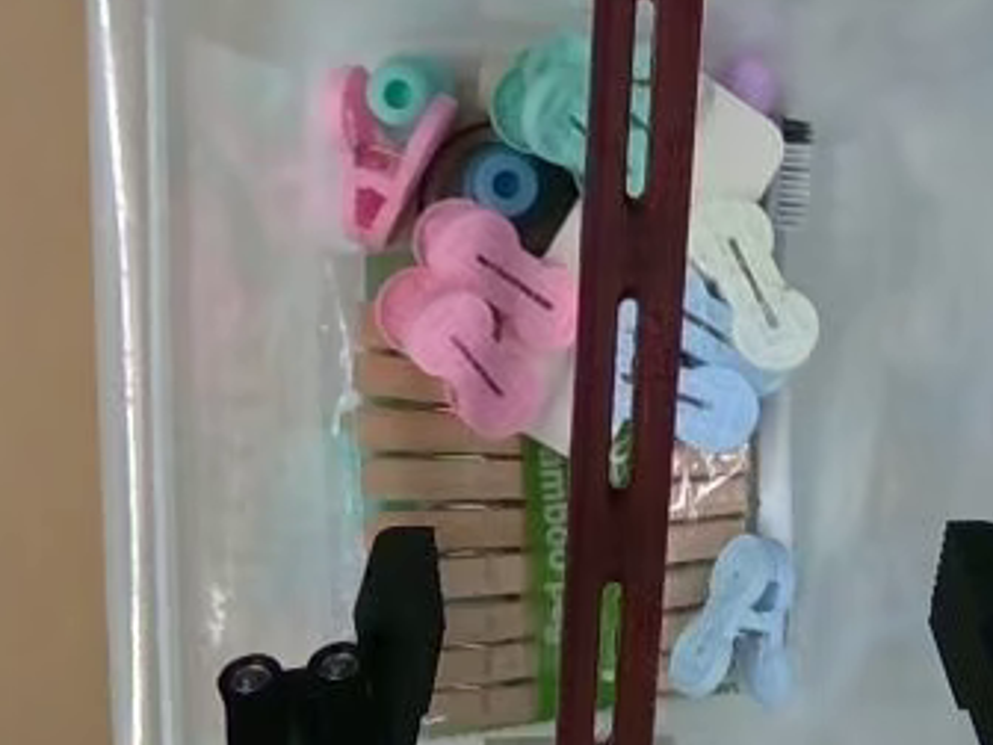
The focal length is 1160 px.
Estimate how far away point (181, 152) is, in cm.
22.4
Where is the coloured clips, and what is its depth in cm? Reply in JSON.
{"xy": [512, 264], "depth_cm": 33.0}
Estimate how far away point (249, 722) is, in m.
0.15
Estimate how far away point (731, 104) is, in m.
0.35
